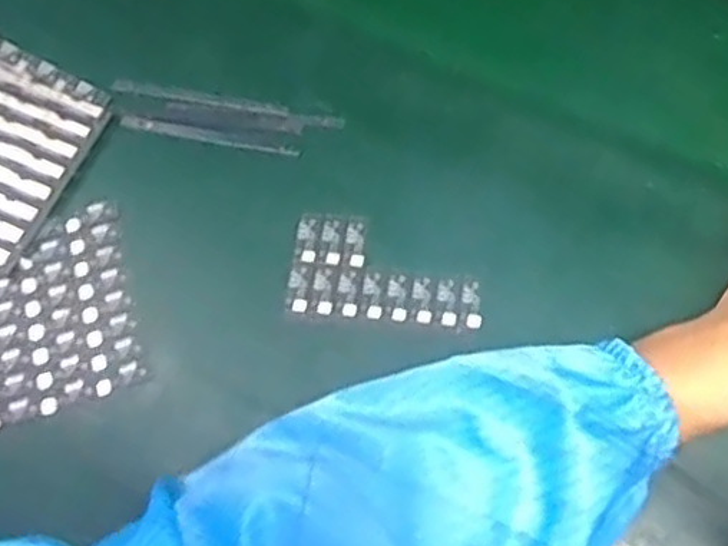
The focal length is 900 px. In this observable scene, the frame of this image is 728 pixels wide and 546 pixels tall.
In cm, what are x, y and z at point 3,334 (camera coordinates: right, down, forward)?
(-16.8, 2.6, 46.6)

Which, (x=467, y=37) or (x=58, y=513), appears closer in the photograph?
(x=58, y=513)

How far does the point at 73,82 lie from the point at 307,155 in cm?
13.3

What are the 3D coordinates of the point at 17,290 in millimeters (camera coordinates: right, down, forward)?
(-164, 6, 472)

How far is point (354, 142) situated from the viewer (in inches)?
18.67

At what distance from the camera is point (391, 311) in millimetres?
447

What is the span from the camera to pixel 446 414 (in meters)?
0.370

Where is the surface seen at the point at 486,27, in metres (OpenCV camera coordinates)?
(0.068, -0.137, 0.488)

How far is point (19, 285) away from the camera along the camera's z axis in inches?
18.60

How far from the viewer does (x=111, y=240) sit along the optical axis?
1.558ft

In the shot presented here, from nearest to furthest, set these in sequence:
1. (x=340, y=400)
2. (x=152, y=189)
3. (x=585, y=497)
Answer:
(x=585, y=497)
(x=340, y=400)
(x=152, y=189)

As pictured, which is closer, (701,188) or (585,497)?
(585,497)

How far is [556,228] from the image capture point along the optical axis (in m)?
0.446

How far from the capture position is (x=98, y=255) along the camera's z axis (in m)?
0.473

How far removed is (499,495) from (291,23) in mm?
286

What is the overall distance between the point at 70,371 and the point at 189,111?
14.2cm

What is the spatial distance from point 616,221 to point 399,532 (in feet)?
0.619

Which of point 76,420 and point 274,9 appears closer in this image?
point 76,420

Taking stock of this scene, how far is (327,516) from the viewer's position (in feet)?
1.132

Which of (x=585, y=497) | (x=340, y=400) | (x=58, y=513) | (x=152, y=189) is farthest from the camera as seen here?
(x=152, y=189)

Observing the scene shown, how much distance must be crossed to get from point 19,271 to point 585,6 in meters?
0.327

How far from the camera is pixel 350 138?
0.475 metres

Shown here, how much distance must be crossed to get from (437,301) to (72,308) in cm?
17.6
